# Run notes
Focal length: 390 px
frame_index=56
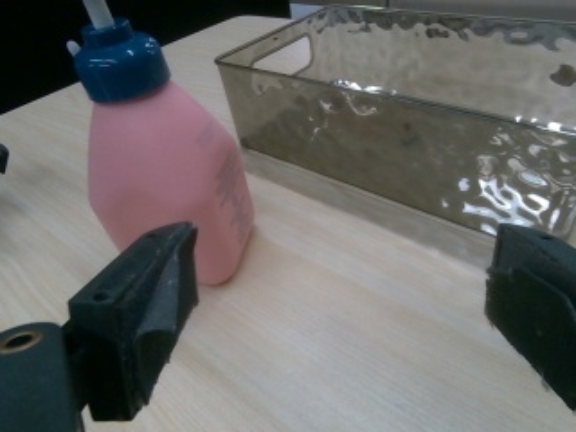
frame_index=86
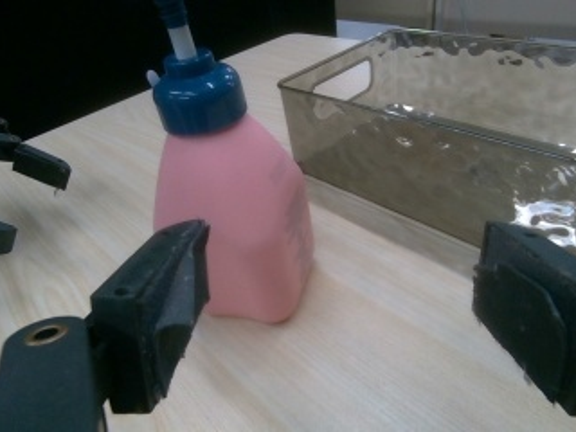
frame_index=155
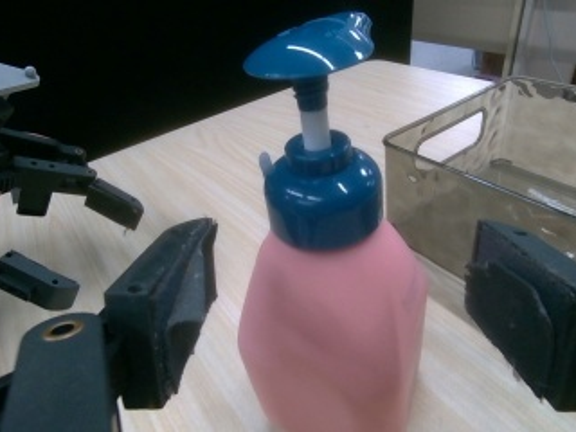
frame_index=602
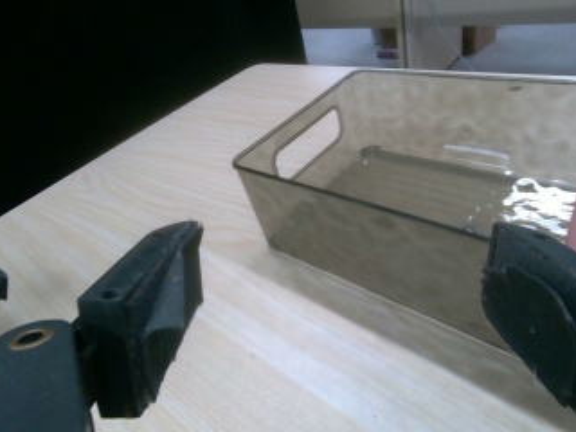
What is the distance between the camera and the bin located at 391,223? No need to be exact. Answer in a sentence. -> The bin located at 391,223 has a depth from the camera of 19 cm.
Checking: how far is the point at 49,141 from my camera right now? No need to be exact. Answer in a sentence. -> The range from the camera to the point at 49,141 is 93 cm.
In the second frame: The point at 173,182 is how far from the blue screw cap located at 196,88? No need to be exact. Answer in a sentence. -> A straight line from the blue screw cap located at 196,88 to the point at 173,182 would be 4 cm long.
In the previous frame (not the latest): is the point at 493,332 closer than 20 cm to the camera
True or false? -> True
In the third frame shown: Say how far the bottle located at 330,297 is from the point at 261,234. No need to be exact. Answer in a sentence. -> The 3D distance between the bottle located at 330,297 and the point at 261,234 comes to 19 cm.
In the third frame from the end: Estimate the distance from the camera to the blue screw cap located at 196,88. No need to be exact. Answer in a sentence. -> The camera sees the blue screw cap located at 196,88 at a depth of 16 cm.
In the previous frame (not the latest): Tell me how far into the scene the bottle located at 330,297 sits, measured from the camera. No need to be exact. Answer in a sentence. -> The picture puts the bottle located at 330,297 at a depth of 12 cm.
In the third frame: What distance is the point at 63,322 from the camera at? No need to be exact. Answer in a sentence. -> From where the picture was taken, the point at 63,322 is about 7 cm away.
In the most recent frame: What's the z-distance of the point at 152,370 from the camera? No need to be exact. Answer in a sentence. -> The point at 152,370 lies at roughly 7 cm from the camera.
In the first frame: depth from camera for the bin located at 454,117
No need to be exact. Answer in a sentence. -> The distance from the camera to the bin located at 454,117 comes out to 20 cm.
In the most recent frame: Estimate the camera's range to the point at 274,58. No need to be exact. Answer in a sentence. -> The point at 274,58 has a depth from the camera of 150 cm.
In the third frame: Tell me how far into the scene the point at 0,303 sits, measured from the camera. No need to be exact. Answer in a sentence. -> The estimated depth of the point at 0,303 from the camera is 29 cm.
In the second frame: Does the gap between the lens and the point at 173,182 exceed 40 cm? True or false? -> False
